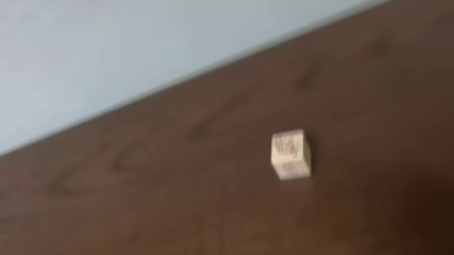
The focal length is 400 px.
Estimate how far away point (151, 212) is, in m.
0.41
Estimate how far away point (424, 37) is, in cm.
41.7
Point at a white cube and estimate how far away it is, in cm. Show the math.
Location: (291, 159)
Endpoints: (287, 132), (294, 177)
Span in the image = √((294 − 287)² + (177 − 132)²) = 46 px
Actual span ≈ 4.3 cm
Depth = focal length × actual span ÷ span in the image = 400 × 4.3 ÷ 46 = 37.4 cm
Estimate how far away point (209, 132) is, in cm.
44.5
